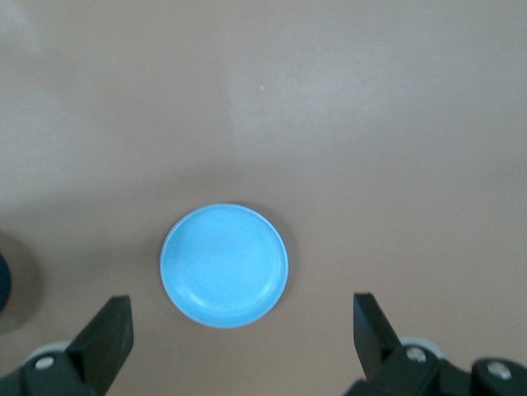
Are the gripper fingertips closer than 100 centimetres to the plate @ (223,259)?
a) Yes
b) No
a

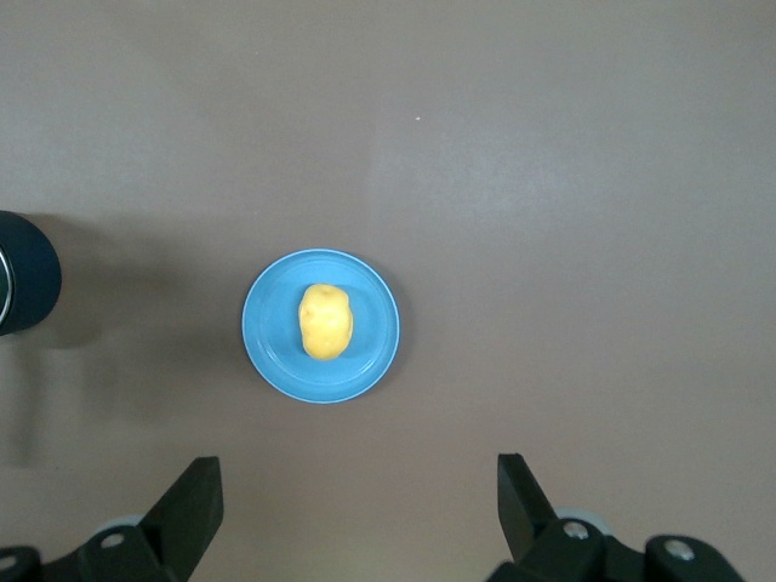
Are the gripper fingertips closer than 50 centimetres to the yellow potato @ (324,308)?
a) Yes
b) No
a

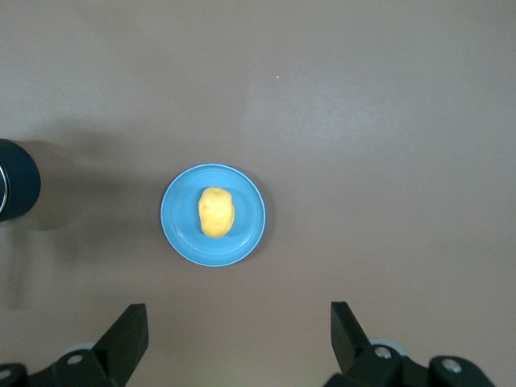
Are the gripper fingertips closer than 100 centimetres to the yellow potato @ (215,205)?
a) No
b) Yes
b

